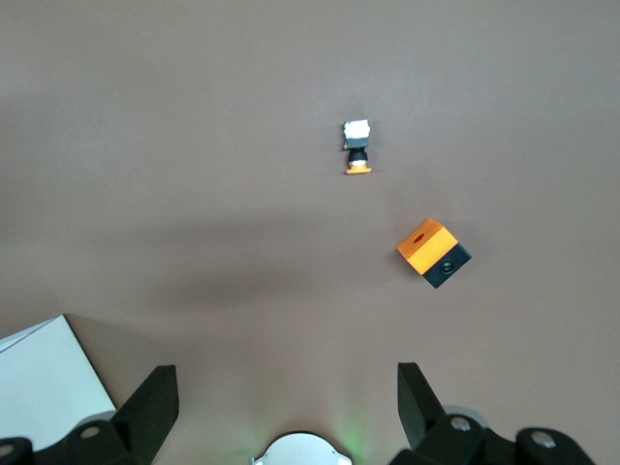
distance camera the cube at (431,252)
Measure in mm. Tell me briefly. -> Roughly 536 millimeters from the viewpoint.
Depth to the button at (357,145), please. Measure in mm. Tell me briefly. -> The button at (357,145) sits about 553 millimeters away.
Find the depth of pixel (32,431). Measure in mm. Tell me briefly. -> About 511 millimeters from the camera.
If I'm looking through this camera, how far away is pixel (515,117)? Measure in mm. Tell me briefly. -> Depth: 566 millimeters.
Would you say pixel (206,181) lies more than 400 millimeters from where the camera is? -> Yes.
